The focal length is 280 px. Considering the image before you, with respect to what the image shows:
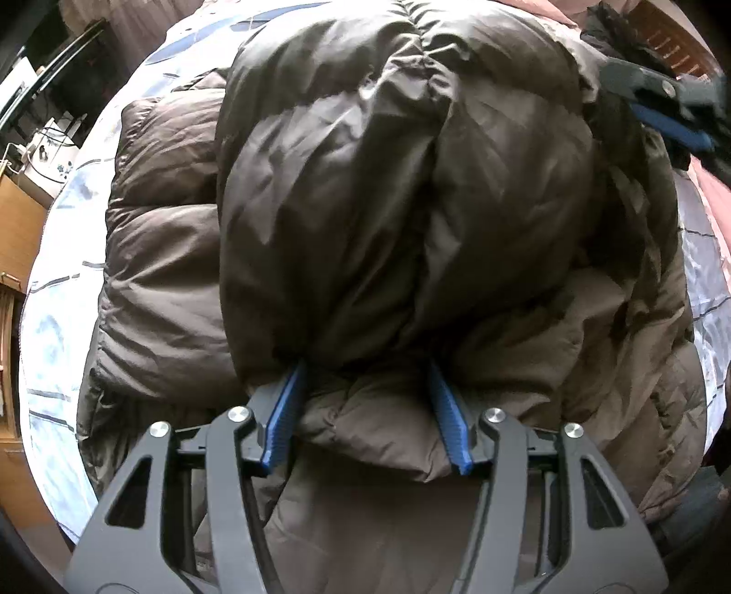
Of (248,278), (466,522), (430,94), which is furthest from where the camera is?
(466,522)

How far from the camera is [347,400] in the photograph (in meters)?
0.10

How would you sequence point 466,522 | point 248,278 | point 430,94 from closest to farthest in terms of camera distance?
point 430,94, point 248,278, point 466,522

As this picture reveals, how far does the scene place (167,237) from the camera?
12.6cm

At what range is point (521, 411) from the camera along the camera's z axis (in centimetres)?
8.4

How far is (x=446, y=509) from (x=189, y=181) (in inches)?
9.03

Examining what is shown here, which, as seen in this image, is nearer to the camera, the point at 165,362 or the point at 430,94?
the point at 430,94

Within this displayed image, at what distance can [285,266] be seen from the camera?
80mm

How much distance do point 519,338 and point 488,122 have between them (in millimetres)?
75

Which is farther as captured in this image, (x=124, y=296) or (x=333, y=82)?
(x=124, y=296)

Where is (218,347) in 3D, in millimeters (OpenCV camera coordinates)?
(-71, 26, 121)

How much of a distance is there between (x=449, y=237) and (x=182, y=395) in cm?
13.8

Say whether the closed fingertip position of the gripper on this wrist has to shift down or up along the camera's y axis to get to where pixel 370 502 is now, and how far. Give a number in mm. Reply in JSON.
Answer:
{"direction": "down", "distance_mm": 64}

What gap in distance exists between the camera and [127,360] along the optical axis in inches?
4.27

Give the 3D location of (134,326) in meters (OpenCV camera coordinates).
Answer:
(-0.131, 0.019, 0.118)

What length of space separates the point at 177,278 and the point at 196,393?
2.41 inches

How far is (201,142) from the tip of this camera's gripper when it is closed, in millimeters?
162

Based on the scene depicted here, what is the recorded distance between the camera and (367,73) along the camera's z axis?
0.230ft

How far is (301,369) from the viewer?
10.1 cm

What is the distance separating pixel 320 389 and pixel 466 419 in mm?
56

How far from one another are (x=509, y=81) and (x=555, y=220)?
4.7cm

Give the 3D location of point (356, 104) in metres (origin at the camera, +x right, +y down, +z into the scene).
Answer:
(-0.003, -0.056, 0.070)

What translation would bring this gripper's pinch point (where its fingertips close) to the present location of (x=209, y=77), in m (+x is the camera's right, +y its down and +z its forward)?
(-0.127, -0.212, 0.021)

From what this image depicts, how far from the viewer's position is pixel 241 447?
0.205 feet

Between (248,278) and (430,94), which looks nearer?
(430,94)

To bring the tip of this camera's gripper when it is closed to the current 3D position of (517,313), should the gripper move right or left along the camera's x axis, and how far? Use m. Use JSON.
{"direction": "right", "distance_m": 0.057}

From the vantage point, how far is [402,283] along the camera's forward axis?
3.20 inches
